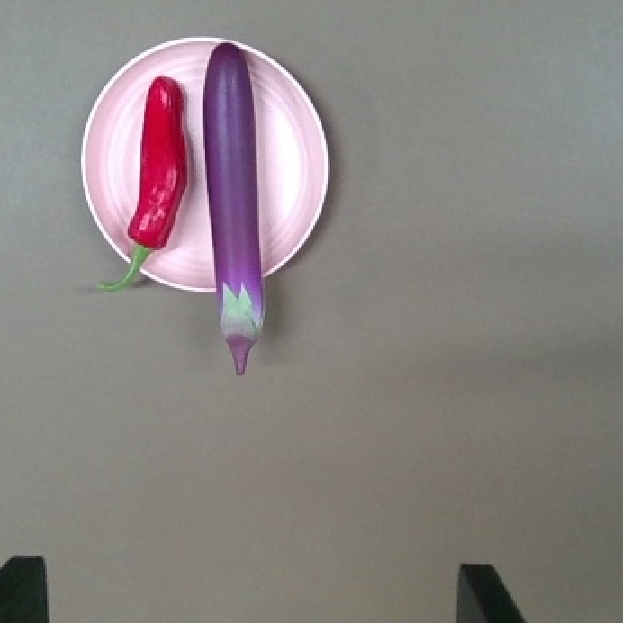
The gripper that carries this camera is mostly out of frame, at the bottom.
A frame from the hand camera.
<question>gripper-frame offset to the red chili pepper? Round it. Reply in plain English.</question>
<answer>To get to the red chili pepper: 10 cm left, 18 cm up and 39 cm forward.</answer>
